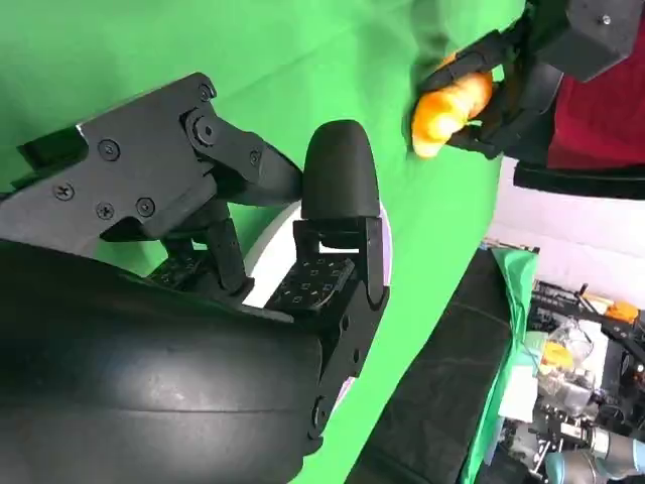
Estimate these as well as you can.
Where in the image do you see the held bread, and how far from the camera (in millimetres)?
(x=448, y=106), 337 mm

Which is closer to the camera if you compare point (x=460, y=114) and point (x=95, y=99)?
point (x=95, y=99)

